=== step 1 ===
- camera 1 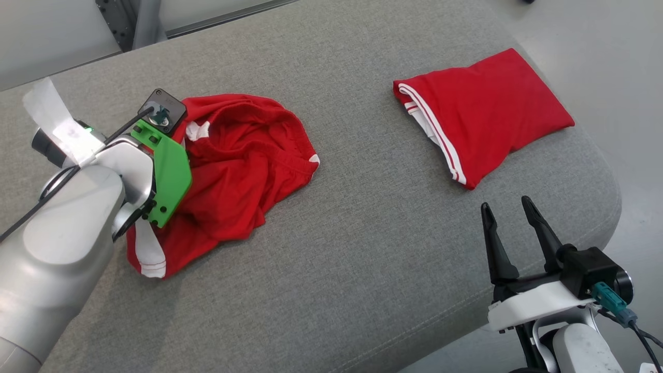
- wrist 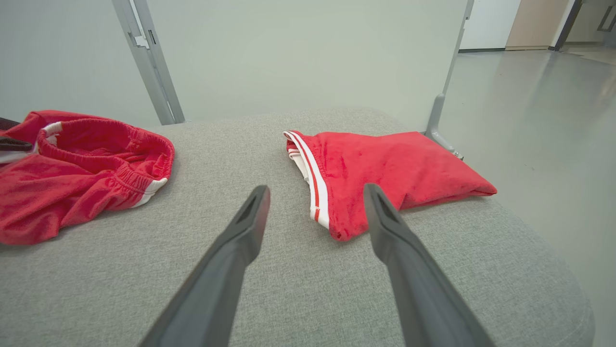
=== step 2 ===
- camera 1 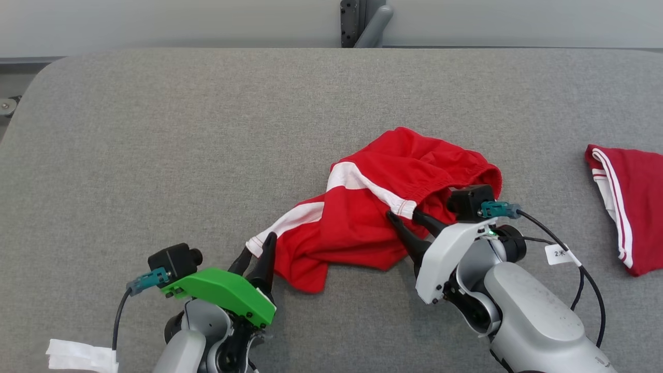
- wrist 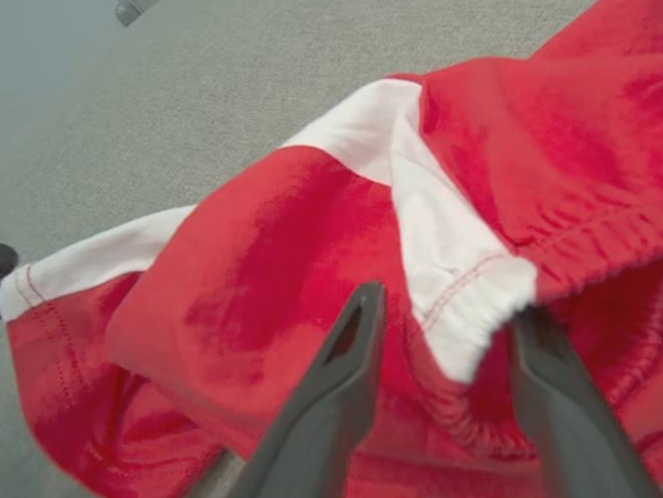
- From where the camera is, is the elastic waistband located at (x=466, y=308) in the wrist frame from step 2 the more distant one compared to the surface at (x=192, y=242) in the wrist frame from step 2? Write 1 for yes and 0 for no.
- 0
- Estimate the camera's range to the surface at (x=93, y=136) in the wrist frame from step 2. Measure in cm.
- 38.4 centimeters
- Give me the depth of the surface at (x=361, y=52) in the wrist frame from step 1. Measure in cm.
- 77.0 centimeters
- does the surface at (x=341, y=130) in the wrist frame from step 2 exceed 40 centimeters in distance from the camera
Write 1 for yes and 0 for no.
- 0
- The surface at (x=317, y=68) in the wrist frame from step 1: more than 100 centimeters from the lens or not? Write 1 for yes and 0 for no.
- 0
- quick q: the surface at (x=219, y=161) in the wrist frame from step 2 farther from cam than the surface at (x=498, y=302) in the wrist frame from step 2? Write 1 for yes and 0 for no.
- 1
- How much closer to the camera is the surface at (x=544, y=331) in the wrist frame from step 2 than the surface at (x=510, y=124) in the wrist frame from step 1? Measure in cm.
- 122.5 centimeters
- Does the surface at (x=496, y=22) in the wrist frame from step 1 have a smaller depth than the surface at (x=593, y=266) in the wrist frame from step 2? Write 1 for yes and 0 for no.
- 0
